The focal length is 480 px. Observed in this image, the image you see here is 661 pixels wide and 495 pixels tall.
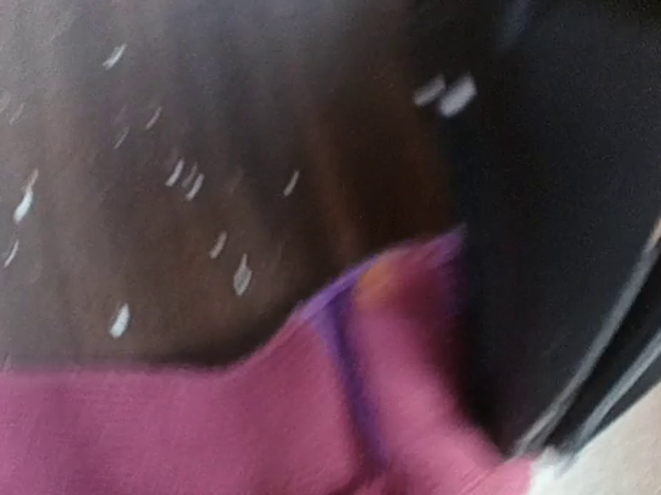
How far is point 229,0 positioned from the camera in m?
0.119

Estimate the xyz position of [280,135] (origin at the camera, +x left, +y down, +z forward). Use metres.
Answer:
(0.012, -0.026, 0.112)

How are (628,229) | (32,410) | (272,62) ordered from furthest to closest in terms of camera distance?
(272,62), (32,410), (628,229)

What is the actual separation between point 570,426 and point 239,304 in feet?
0.233

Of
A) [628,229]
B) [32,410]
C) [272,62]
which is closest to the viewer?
[628,229]

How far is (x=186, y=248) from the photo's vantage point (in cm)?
10.7

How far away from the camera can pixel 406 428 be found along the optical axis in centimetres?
7.6

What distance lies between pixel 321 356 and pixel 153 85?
3.10 inches

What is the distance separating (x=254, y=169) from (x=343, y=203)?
0.073 feet

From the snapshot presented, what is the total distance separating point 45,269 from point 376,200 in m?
0.081

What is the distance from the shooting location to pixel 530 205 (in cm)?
4.1

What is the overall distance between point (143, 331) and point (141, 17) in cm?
8.3

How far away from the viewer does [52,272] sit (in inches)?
4.10

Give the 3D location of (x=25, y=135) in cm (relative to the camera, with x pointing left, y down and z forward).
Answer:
(8.1, -3.0, 11.0)

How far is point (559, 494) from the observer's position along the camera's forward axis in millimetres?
99

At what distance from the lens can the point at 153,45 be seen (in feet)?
0.380

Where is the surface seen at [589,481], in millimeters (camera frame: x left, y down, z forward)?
(-64, 59, 100)

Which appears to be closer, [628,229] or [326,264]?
[628,229]

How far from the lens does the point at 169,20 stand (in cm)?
11.7

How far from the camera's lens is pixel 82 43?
116 millimetres

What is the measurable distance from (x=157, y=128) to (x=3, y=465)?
0.089 meters
